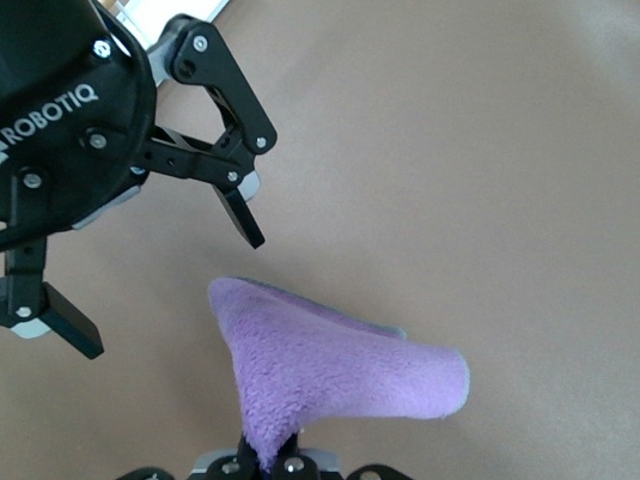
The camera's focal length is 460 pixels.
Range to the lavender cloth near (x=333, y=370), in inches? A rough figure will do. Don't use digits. Six inches
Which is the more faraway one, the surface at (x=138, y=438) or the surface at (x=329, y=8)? The surface at (x=329, y=8)
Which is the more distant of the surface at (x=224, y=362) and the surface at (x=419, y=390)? The surface at (x=224, y=362)
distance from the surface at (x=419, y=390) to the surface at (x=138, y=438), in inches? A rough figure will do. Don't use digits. Fifteen inches
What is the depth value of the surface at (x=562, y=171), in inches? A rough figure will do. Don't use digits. Seventeen inches
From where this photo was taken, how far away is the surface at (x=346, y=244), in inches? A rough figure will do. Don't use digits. Eighteen inches
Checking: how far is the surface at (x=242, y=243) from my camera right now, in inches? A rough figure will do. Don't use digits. Eighteen inches
